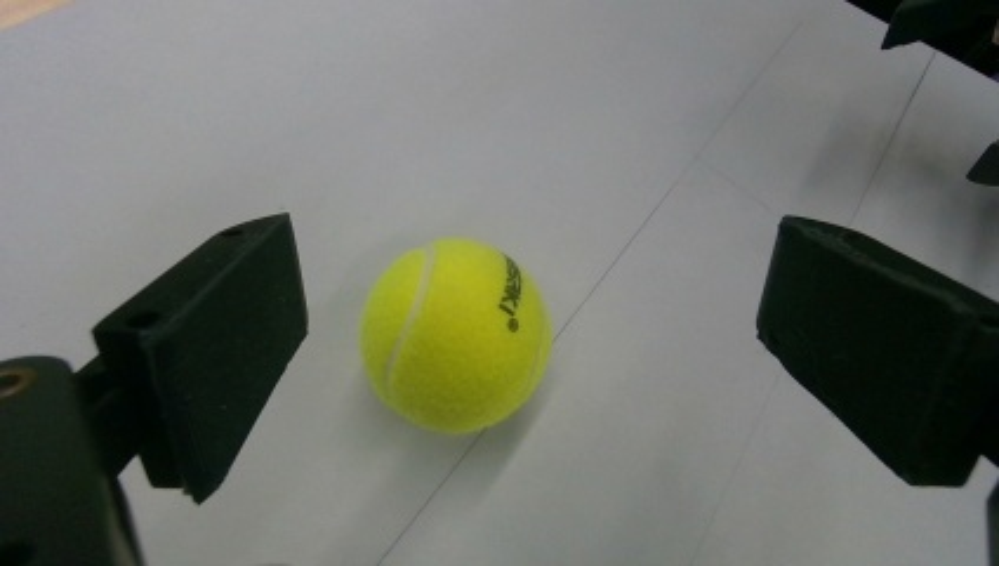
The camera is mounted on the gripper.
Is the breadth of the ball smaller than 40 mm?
no
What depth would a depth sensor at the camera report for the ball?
around 151 mm
